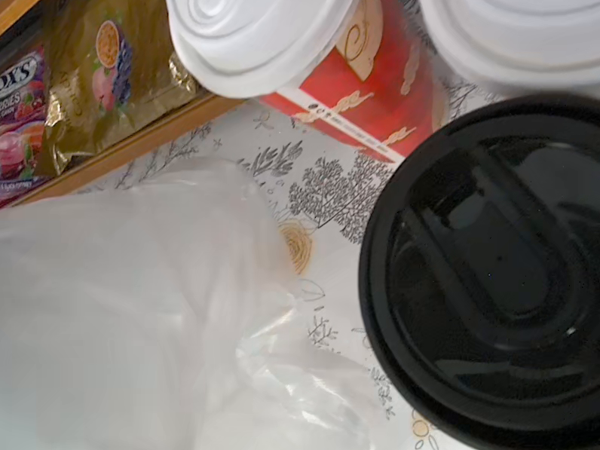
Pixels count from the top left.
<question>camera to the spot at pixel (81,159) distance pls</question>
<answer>Looks like 19 in.</answer>
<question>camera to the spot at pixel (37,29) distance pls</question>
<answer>Looks like 21 in.</answer>
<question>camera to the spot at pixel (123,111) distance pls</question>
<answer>Looks like 17 in.</answer>
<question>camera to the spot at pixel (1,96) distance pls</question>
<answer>Looks like 22 in.</answer>
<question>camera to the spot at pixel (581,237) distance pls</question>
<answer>Looks like 5 in.</answer>
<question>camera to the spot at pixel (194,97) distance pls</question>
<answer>Looks like 16 in.</answer>
